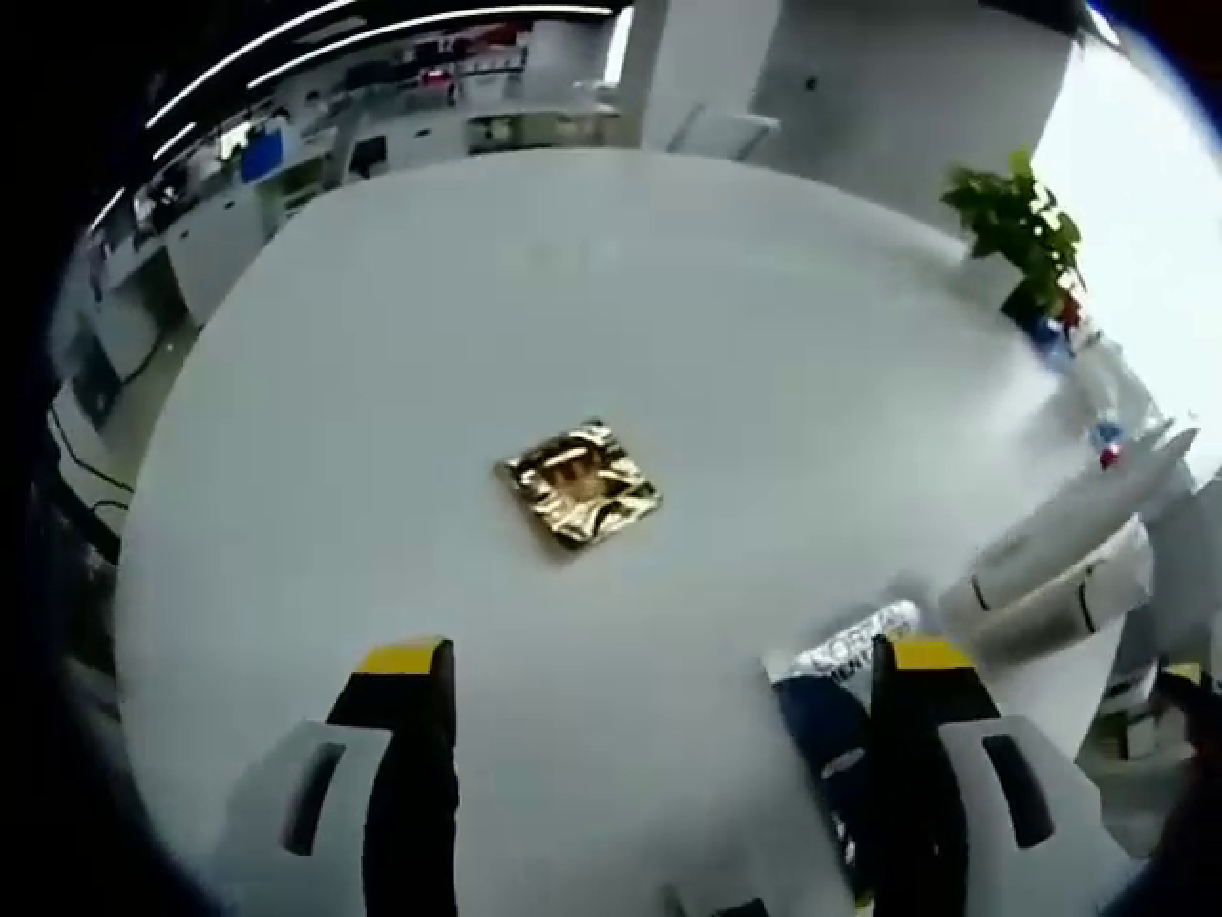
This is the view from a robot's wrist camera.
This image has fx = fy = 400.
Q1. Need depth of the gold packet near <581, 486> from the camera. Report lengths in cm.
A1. It's 19.8 cm away.

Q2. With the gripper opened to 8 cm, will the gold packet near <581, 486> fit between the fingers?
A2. yes

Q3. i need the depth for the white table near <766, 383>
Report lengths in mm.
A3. 268 mm.

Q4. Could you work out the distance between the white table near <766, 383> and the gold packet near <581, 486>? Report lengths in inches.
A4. 5.9 in

